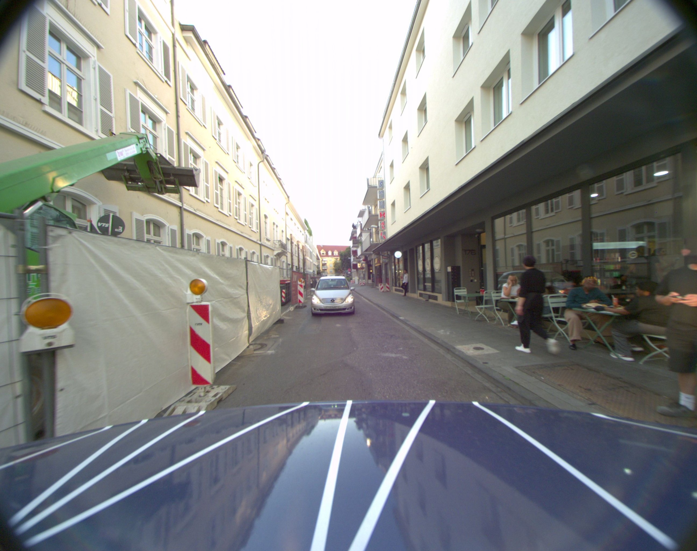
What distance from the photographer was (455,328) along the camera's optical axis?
6.97m

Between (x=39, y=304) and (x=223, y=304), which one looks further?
(x=223, y=304)

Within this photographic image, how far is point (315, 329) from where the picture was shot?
307 inches

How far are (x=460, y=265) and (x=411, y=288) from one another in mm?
5700

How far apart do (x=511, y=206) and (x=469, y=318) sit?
350cm

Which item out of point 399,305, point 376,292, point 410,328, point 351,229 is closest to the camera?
point 410,328

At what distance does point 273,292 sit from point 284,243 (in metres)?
27.5

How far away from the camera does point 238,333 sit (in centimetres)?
465

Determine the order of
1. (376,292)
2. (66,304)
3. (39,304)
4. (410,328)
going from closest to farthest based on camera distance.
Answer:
(39,304)
(66,304)
(410,328)
(376,292)

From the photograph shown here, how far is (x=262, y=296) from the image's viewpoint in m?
6.16

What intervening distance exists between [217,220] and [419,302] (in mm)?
12448

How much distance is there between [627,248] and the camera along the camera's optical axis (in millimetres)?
7560

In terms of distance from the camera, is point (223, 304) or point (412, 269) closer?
point (223, 304)

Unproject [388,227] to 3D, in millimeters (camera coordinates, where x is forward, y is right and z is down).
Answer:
(21192, 3315, -4394)

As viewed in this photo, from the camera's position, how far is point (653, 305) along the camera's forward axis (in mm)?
2417

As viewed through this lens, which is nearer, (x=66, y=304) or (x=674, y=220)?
(x=66, y=304)

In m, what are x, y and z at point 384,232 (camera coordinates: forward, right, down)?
(23.96, 3.39, -4.52)

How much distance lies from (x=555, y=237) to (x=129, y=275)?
1083 centimetres

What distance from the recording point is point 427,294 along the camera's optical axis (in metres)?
13.0

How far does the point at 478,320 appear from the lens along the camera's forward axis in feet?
23.6

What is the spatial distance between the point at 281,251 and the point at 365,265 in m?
16.2

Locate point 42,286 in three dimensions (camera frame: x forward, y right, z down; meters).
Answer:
(1.66, -2.08, 0.06)

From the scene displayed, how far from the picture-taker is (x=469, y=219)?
874cm
